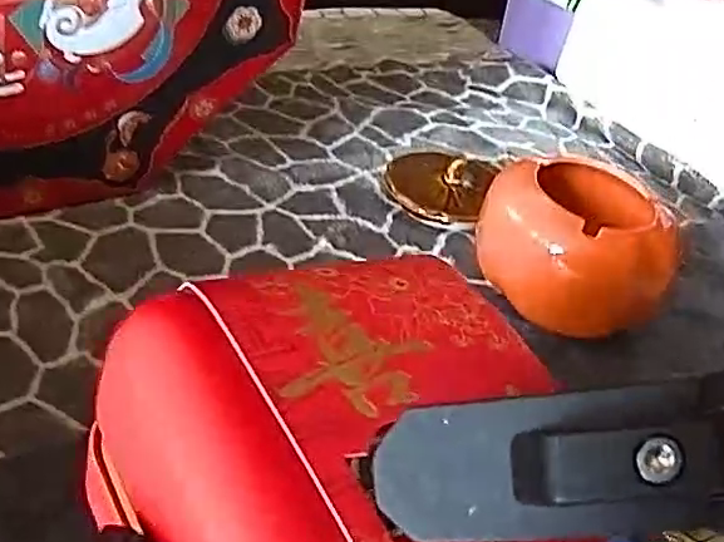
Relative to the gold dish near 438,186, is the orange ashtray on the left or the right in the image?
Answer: right
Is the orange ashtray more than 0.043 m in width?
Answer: Yep
